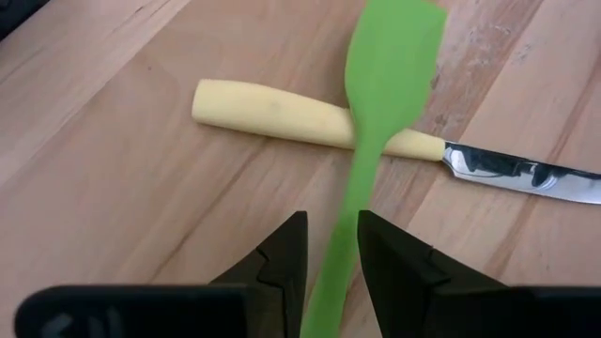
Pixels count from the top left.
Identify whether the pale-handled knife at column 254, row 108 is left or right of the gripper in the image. The answer is left.
